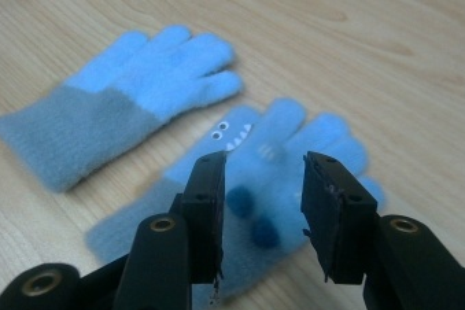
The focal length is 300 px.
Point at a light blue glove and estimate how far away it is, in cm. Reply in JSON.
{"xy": [154, 78], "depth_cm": 17.1}
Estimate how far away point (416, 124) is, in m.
0.17
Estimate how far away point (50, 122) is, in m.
0.15
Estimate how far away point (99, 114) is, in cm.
15.7
